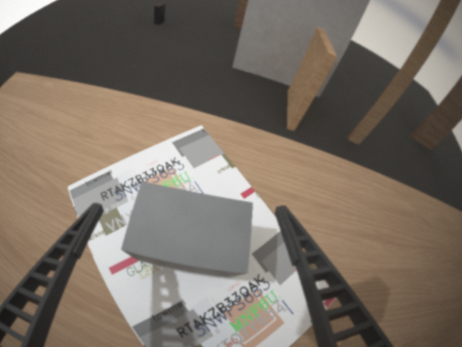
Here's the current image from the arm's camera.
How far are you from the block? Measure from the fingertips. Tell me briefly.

Around 11 mm, I'd say.

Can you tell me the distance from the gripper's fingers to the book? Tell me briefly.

approx 72 mm

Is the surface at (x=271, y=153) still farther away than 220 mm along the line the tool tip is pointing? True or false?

False.

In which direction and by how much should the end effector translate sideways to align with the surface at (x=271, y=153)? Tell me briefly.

Estimate: 78 mm to the right.

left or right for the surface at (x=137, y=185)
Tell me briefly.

Left for the surface at (x=137, y=185).

